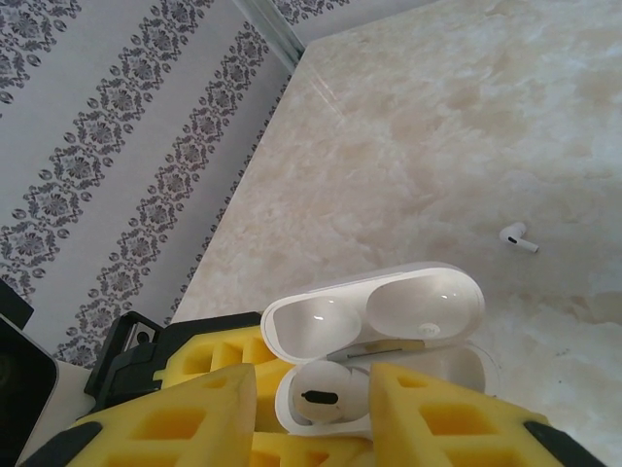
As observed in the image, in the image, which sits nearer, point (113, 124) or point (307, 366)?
point (307, 366)

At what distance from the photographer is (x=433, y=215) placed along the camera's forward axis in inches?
15.78

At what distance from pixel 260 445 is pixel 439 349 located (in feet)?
0.176

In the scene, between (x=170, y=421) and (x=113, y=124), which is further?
(x=113, y=124)

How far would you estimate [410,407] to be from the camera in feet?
0.226

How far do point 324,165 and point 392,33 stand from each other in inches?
9.81

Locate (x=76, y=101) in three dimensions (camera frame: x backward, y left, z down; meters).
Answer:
(-0.521, 0.323, -0.187)

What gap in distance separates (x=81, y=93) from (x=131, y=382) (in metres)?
0.534

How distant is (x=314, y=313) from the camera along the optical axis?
106 mm

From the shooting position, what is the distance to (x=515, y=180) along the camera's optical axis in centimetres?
36.6

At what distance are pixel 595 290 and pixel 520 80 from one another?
0.247 meters

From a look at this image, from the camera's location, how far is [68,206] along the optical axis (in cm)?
52.7

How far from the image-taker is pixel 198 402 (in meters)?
0.071

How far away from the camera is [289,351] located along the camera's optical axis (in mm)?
110

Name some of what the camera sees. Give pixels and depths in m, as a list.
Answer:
- case (375, 310): 0.101 m
- marble tabletop (437, 127): 0.452 m
- seated earbud (325, 393): 0.097 m

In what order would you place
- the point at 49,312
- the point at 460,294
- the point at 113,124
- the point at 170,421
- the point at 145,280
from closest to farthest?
1. the point at 170,421
2. the point at 460,294
3. the point at 49,312
4. the point at 113,124
5. the point at 145,280

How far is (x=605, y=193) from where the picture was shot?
31.5 cm

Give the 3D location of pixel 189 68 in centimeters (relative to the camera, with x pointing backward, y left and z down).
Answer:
(-63.6, 20.5, -28.3)
